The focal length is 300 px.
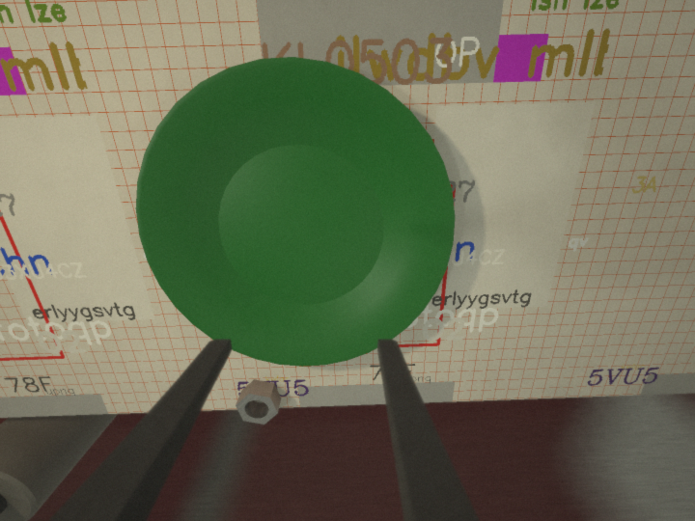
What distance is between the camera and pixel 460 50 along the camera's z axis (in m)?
0.186

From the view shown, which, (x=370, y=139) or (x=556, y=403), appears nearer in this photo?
(x=370, y=139)

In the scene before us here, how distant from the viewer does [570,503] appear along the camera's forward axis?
0.506m

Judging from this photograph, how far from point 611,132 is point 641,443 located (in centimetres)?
72.3

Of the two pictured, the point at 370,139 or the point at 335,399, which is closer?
the point at 370,139

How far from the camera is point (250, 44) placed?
0.183m

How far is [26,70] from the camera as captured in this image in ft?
0.608

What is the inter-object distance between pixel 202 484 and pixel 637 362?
67.2 centimetres

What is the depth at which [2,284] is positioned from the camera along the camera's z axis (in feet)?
0.772

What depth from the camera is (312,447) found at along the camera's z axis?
0.611 meters

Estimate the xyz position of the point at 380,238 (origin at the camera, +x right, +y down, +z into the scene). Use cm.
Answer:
(2.5, -1.6, 22.4)

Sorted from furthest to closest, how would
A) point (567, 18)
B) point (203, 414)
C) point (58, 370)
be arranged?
point (203, 414) → point (58, 370) → point (567, 18)

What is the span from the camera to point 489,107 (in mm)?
198

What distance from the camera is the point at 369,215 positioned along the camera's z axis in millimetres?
218

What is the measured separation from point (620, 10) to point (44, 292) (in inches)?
17.37

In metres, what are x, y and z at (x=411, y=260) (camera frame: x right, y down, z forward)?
(0.047, 0.000, 0.221)

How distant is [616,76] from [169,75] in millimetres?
282
